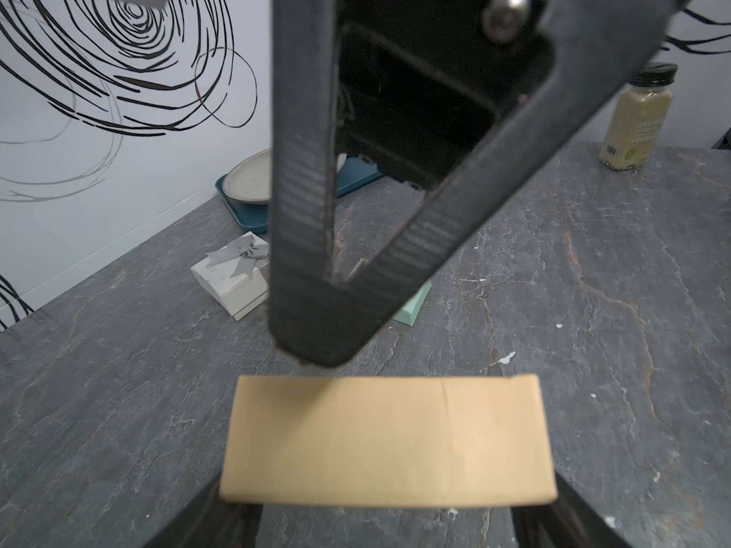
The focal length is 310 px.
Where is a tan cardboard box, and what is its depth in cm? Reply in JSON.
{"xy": [380, 436], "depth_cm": 7.4}
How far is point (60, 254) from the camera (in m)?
0.42
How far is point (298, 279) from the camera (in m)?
0.06
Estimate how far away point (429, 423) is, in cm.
7.5
